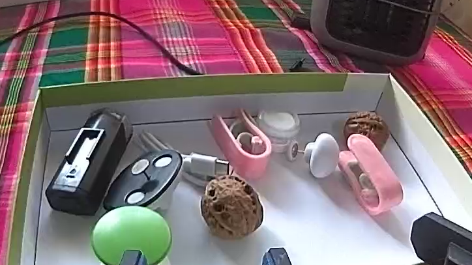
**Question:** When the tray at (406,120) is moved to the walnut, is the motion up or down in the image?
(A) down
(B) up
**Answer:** (A) down

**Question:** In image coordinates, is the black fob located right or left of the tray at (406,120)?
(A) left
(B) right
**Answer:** (A) left

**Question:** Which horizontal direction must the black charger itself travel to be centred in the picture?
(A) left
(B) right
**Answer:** (B) right

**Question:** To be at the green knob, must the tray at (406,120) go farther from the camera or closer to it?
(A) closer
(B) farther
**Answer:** (A) closer

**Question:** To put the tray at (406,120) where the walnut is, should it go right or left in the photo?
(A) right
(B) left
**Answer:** (B) left

